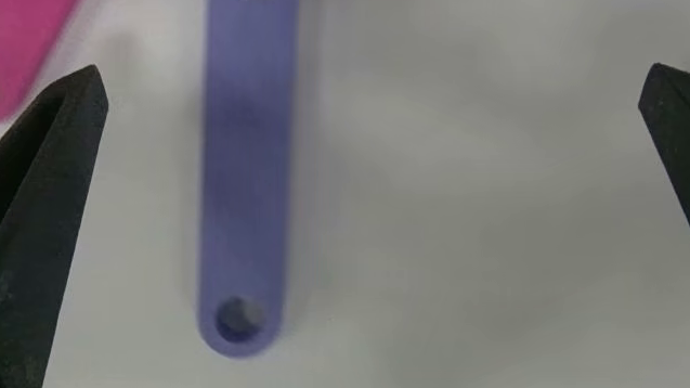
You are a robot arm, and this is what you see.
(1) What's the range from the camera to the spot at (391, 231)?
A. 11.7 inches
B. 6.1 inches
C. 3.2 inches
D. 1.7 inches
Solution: B
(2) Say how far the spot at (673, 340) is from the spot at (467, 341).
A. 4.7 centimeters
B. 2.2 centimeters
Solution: A
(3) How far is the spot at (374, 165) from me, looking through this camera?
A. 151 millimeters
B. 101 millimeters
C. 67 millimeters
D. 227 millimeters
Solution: A
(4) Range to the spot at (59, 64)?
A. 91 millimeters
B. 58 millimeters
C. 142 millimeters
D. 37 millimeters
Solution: C
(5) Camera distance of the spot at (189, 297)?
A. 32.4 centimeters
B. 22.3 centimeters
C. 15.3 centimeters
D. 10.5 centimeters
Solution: C
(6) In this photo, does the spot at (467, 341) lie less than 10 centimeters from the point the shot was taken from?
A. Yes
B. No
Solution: B
